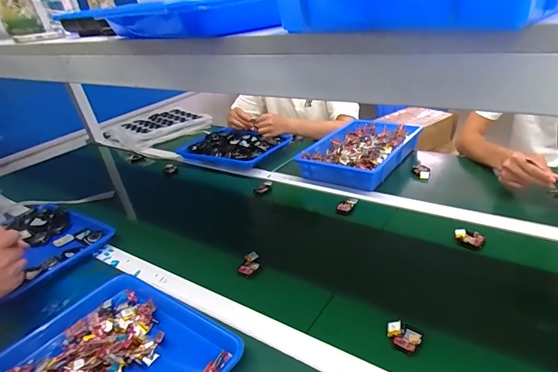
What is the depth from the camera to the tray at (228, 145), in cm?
114.2
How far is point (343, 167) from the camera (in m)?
0.983
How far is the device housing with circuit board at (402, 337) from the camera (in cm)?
51.6
